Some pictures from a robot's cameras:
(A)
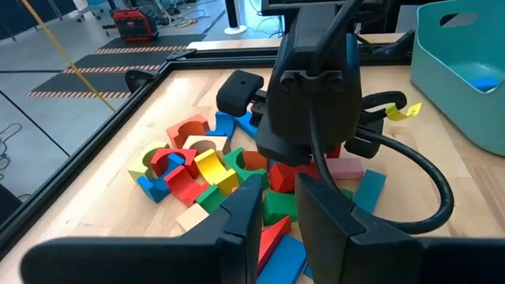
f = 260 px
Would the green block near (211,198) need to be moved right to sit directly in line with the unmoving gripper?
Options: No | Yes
Yes
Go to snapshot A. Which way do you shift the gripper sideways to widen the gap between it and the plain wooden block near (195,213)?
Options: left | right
right
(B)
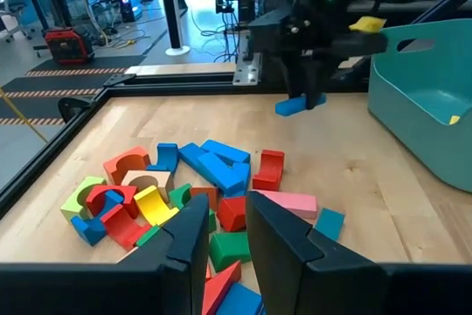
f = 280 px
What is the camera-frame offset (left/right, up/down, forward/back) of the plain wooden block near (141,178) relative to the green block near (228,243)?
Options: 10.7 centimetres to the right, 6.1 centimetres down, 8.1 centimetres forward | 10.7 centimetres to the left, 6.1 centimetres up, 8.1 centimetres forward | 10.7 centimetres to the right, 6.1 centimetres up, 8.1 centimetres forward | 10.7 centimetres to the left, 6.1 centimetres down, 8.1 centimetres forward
10.7 centimetres to the left, 6.1 centimetres up, 8.1 centimetres forward
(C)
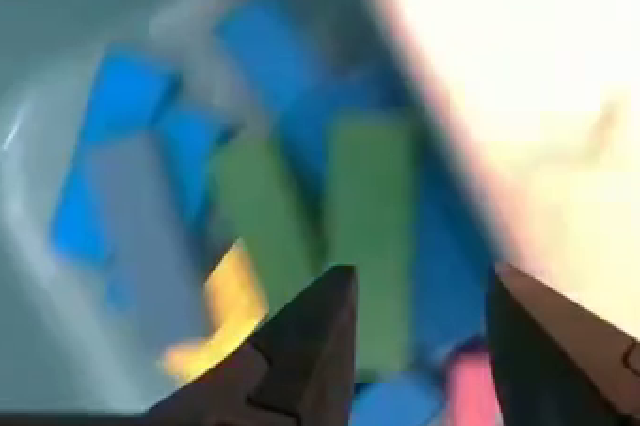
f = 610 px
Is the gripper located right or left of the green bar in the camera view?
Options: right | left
right
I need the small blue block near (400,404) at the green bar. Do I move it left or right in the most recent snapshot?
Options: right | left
left
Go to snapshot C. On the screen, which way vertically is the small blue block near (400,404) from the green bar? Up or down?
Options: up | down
down
